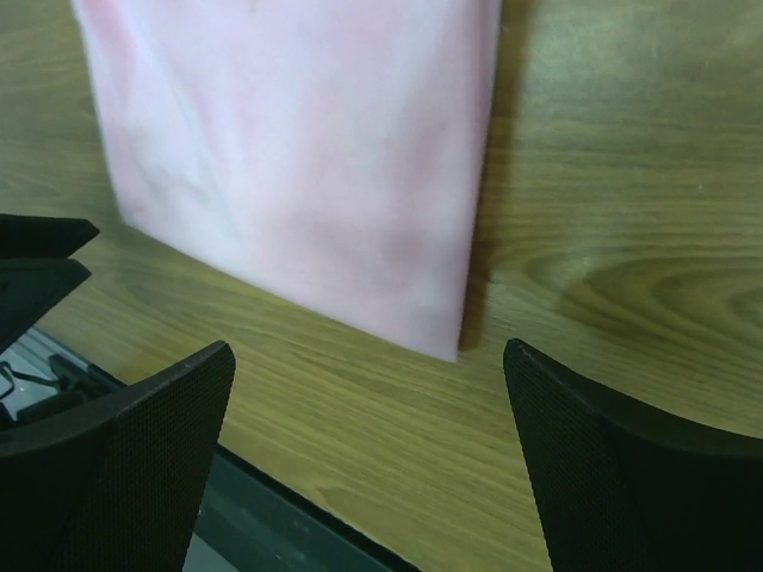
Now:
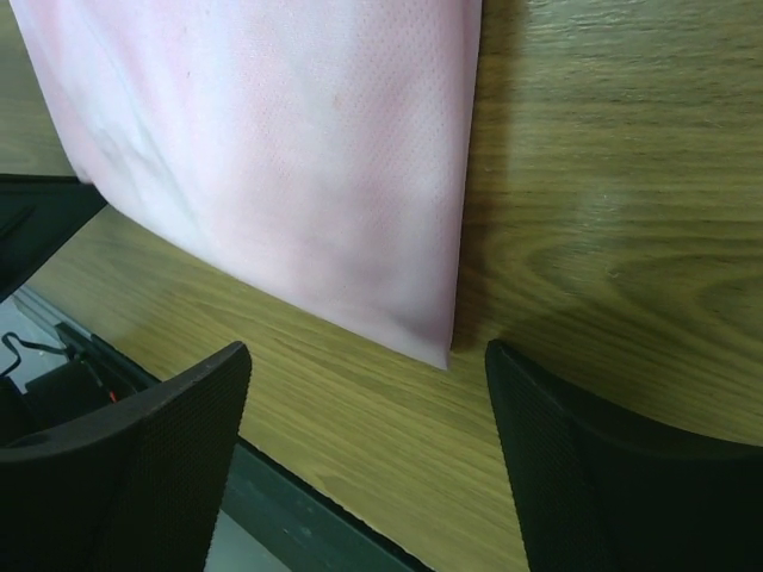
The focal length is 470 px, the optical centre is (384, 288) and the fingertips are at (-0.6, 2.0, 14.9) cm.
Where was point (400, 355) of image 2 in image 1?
[413, 355]
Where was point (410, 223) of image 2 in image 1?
[434, 237]
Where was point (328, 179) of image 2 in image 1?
[368, 203]
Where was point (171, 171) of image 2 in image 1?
[223, 198]
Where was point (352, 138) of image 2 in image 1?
[396, 171]
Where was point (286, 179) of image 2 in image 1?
[331, 204]
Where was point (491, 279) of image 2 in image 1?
[493, 285]
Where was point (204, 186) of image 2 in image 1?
[254, 210]
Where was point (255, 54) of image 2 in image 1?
[320, 105]
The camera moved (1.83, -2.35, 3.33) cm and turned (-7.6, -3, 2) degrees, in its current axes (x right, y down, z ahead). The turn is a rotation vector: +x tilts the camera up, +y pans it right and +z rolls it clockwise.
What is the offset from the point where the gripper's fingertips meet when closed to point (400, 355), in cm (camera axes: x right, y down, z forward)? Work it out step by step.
Match in image 1: (413, 355)
Lens distortion: small
With the camera's turn undone = (413, 355) rotated by (7.6, 3, -2) degrees = (439, 291)
Parallax in y = 291 - 355 = -64 px
Pixels from centre = 291 - 288 = 3 px
Depth = (focal length * move down - pixels from centre * move ahead) / parallax = (470 * (-2.35) - 3 * 3.33) / (-64) = (-1104.5 - 9.99) / (-64) = -1114.49 / (-64) = 17.4 cm
Right of the camera = (x - centre x) * depth / focal length = (400 - 384) * 17.4 / 470 = 0.6 cm
Down from the camera = (y - centre y) * depth / focal length = (355 - 288) * 17.4 / 470 = 2.5 cm
Offset = (right, down, depth) - fingertips = (0.6, 2.5, 17.4) - (-0.6, 2.0, 14.9) = (1.2, 0.5, 2.5) cm
Between the fingers? no
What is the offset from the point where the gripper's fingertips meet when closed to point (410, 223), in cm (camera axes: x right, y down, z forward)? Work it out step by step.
Match in image 1: (434, 237)
Lens distortion: small
With the camera's turn undone = (434, 237) rotated by (7.6, 3, -2) degrees = (458, 170)
Parallax in y = 170 - 223 = -53 px
Pixels from centre = 170 - 288 = -118 px
Depth = (focal length * move down - pixels from centre * move ahead) / parallax = (470 * (-2.35) - (-118) * 3.33) / (-53) = (-1104.5 - (-392.94)) / (-53) = -711.56 / (-53) = 13.4 cm
Right of the camera = (x - centre x) * depth / focal length = (410 - 384) * 13.4 / 470 = 0.7 cm
Down from the camera = (y - centre y) * depth / focal length = (223 - 288) * 13.4 / 470 = -1.9 cm
Offset = (right, down, depth) - fingertips = (0.7, -1.9, 13.4) - (-0.6, 2.0, 14.9) = (1.3, -3.9, -1.5) cm
Between the fingers? no
